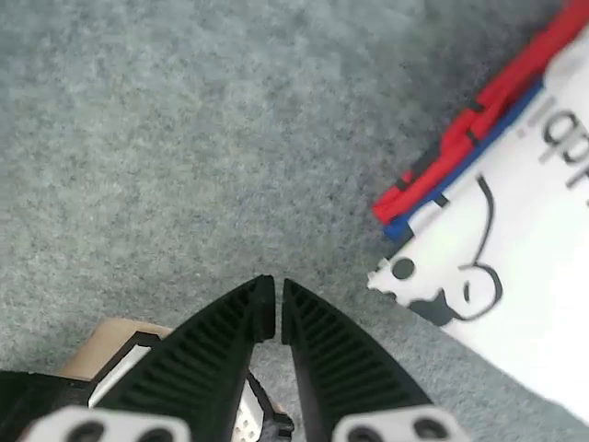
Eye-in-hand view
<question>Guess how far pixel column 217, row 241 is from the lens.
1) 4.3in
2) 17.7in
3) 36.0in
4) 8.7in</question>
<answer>4)</answer>
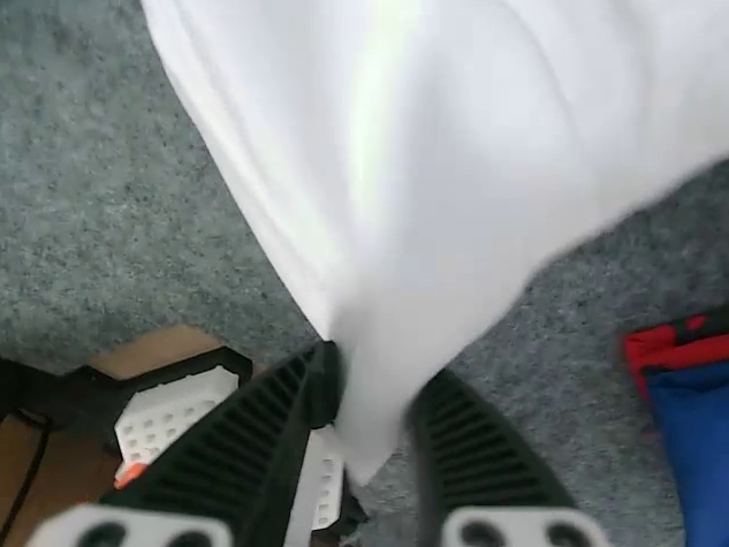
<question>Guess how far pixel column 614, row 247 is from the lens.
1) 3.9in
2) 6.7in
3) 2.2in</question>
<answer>2)</answer>
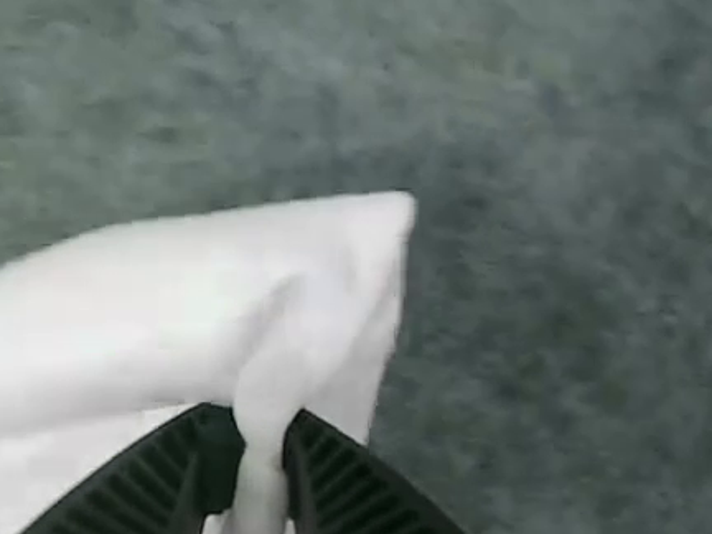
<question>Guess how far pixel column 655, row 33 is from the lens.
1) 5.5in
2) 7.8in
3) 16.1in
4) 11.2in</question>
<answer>2)</answer>
